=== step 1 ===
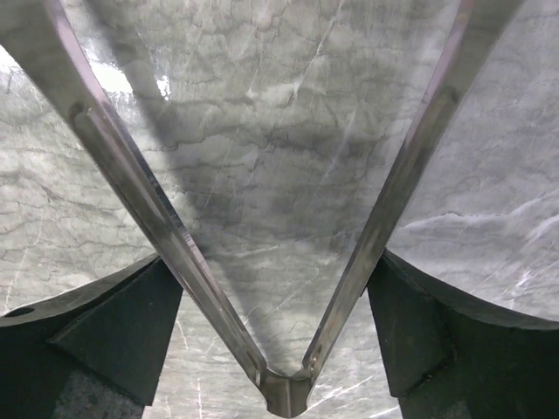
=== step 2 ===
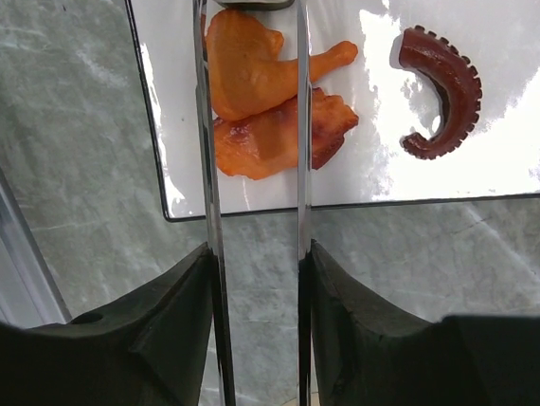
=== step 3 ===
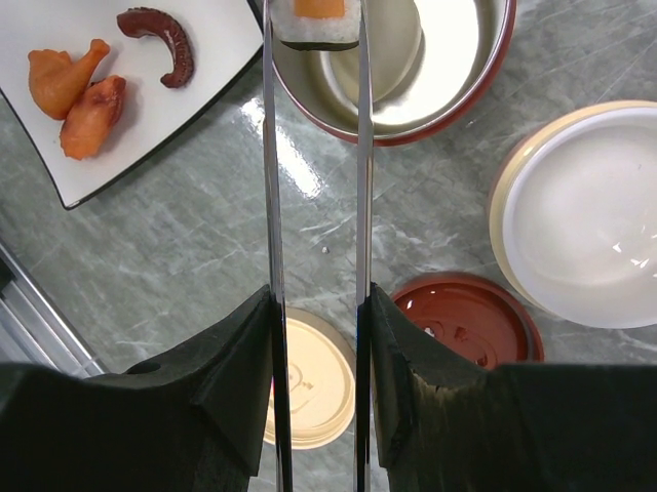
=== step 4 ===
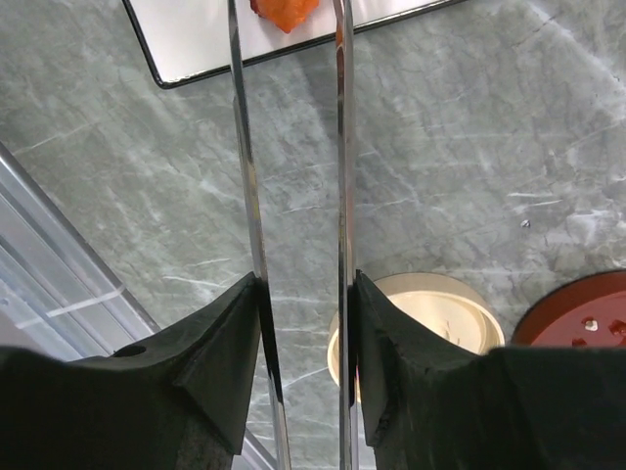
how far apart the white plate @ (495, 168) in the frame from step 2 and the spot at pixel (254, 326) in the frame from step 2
17.3cm
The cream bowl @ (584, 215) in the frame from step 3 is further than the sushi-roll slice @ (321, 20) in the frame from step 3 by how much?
6.8cm
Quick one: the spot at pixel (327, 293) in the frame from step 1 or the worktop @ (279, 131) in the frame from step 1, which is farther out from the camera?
the spot at pixel (327, 293) in the frame from step 1
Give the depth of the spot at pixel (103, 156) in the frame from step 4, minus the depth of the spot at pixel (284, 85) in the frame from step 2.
4.7cm
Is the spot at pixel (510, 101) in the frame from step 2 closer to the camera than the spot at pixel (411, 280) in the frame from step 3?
yes
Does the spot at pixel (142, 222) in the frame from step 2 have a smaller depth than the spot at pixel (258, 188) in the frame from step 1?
no
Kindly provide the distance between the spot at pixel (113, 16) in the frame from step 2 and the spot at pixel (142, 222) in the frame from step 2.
11.9cm
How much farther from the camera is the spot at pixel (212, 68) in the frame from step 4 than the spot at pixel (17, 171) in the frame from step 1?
3.7cm
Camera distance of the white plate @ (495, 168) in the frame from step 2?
17.9cm
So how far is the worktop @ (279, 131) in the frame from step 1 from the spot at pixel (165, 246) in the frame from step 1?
5.6cm
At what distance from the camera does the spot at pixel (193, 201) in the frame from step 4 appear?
22.6cm
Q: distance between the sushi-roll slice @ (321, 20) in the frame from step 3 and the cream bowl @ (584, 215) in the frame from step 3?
18.3cm
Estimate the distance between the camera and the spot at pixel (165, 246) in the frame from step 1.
12.0cm
